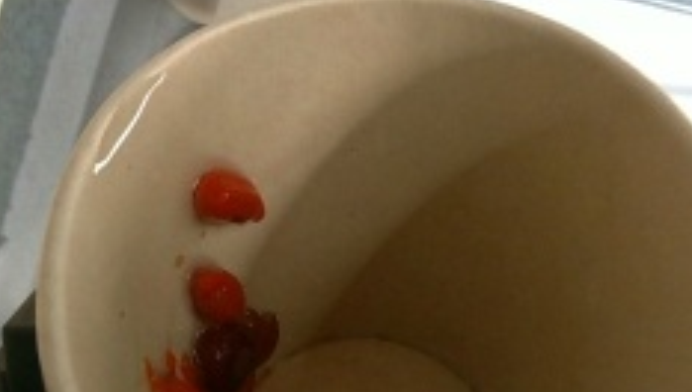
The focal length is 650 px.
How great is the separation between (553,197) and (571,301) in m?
0.017

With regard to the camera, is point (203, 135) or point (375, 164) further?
point (375, 164)

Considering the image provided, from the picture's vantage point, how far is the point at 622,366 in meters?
0.091

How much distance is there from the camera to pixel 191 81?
85mm

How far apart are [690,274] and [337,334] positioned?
9.4 centimetres

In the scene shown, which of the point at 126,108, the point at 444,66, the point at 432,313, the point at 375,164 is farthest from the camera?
the point at 432,313

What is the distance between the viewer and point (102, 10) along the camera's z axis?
1590 mm

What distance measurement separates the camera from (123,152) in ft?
0.254

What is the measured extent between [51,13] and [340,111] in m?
1.502

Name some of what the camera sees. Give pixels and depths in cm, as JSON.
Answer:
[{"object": "cup", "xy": [506, 224], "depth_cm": 11.6}]

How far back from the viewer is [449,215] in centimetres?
12.6

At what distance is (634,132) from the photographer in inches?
3.44

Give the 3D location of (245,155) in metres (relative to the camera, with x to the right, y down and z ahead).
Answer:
(-0.016, -0.006, 0.101)

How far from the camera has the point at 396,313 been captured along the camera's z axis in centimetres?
15.7

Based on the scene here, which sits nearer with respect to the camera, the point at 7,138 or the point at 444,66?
the point at 444,66

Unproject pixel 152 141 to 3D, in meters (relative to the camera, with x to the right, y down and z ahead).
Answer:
(-0.025, -0.007, 0.083)

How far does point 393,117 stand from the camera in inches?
4.25
